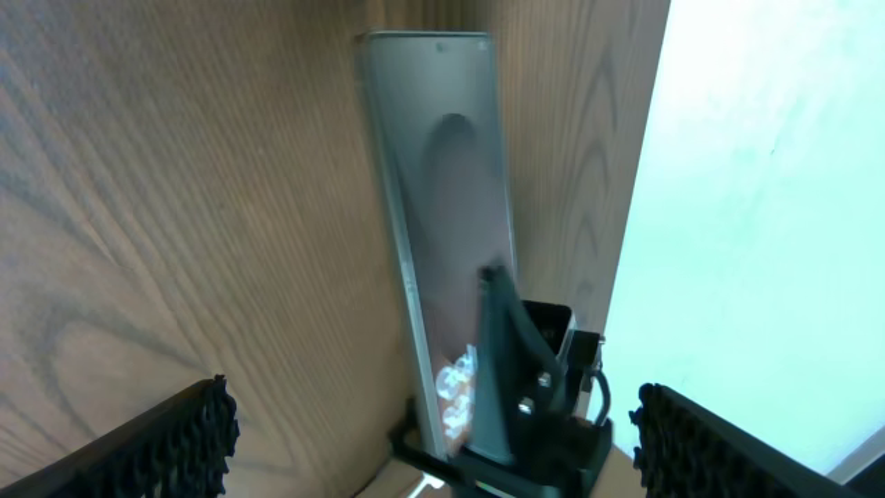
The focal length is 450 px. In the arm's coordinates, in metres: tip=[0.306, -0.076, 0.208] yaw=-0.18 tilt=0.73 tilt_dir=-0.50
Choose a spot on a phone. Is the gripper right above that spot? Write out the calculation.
Phone: at (429, 82)
Going straight down, the gripper lands at: (165, 110)
Offset right in the picture ≈ 0.059 m
Offset up in the picture ≈ 0.036 m
Picture right, in the arm's axes = (cos(yaw), sin(yaw)) = (cos(-0.18), sin(-0.18)) = (0.984, -0.179)
Picture up, in the arm's axes = (-sin(yaw), cos(yaw)) = (0.179, 0.984)
Move = offset right × picture right + offset up × picture up = 0.059 × (0.984, -0.179) + 0.036 × (0.179, 0.984) = (0.065, 0.025) m
Target = tip + move = (0.306, -0.076) + (0.065, 0.025) = (0.371, -0.051) m
Distance to move = √(0.065² + 0.025²) = 0.070 m
Lined up (within 0.02 m)? 0.070 ≥ 0.02, so no
